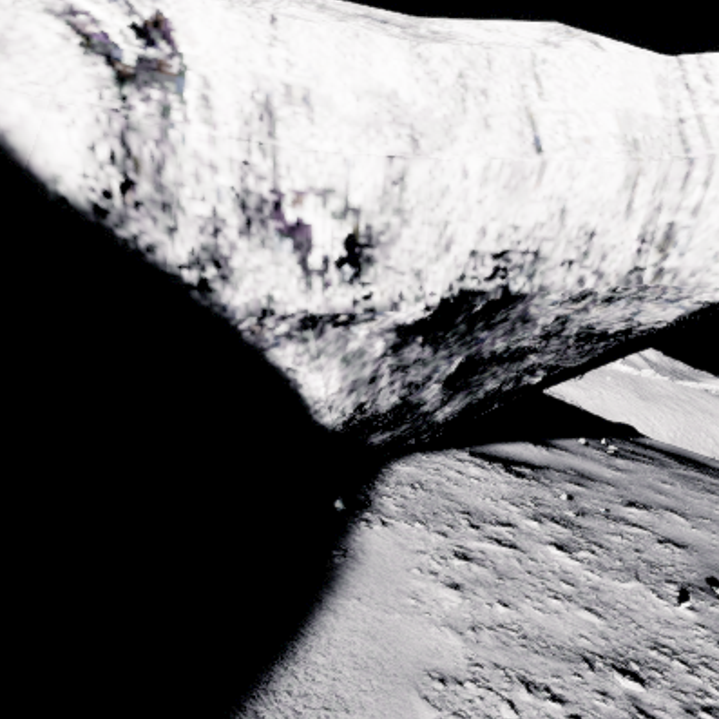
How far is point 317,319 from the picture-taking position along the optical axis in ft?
7.91

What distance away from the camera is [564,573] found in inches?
89.6

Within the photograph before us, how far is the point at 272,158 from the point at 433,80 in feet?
2.44

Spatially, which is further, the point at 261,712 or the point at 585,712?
the point at 585,712

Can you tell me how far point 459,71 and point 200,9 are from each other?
97 centimetres

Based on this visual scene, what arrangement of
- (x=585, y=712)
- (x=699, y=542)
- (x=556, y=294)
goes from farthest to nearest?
1. (x=699, y=542)
2. (x=556, y=294)
3. (x=585, y=712)

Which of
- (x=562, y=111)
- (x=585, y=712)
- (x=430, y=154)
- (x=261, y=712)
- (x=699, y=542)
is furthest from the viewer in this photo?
(x=699, y=542)

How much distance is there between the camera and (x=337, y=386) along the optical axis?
266 centimetres

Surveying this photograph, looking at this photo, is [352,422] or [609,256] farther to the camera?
[352,422]

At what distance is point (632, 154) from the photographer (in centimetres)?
236

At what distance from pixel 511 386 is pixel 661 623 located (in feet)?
5.25

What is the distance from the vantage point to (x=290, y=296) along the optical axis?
2.33 metres

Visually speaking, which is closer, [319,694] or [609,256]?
[319,694]

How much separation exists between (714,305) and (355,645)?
2.29 metres

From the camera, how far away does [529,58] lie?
251 centimetres

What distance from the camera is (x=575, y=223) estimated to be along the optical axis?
2427 millimetres

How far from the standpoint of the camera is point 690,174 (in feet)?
7.85

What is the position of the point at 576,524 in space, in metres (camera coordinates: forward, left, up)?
(2.86, -1.13, -0.86)

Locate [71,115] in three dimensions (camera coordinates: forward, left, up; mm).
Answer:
(1895, 848, 704)

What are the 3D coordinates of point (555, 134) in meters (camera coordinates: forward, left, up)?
(2.34, -0.76, 0.84)

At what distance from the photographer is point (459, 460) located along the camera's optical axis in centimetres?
365

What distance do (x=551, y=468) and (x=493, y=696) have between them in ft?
8.45

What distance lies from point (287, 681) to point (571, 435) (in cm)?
464
